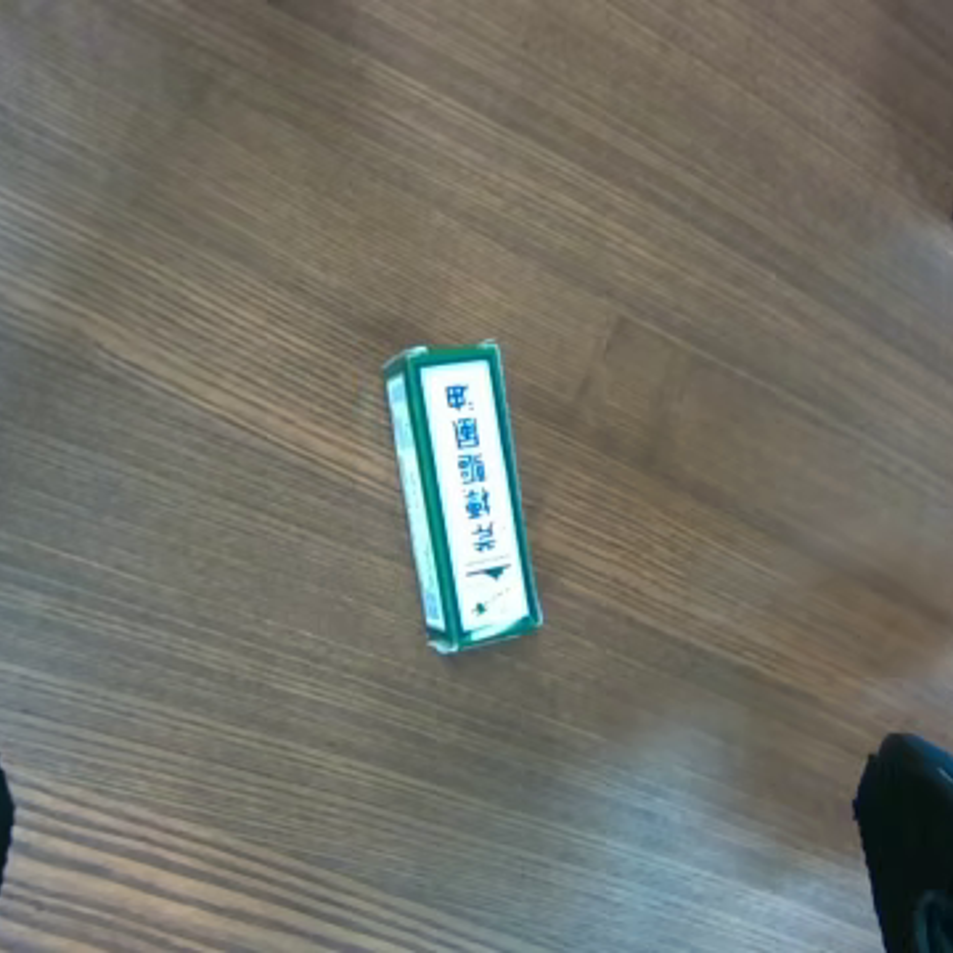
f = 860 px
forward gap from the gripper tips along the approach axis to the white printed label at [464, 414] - 18.3 cm
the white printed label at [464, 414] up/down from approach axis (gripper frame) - down by 2.9 cm
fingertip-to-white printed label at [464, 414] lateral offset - right by 0.8 cm
